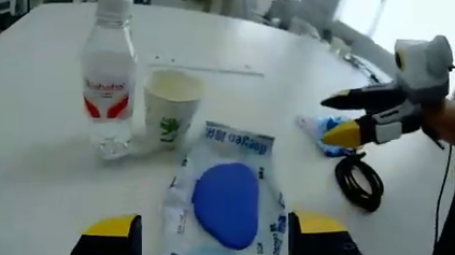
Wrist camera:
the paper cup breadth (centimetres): 5.7
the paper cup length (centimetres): 9.8
